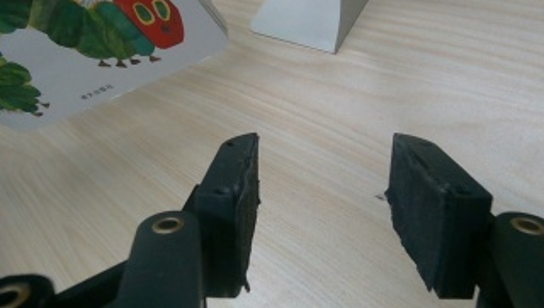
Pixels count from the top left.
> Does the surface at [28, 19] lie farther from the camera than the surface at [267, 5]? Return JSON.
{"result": false}
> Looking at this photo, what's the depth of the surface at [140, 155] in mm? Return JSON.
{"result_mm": 289}
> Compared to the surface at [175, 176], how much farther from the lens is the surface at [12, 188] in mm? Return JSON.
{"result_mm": 76}
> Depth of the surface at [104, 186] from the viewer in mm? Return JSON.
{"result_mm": 293}
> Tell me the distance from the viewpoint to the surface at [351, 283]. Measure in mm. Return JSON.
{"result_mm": 187}
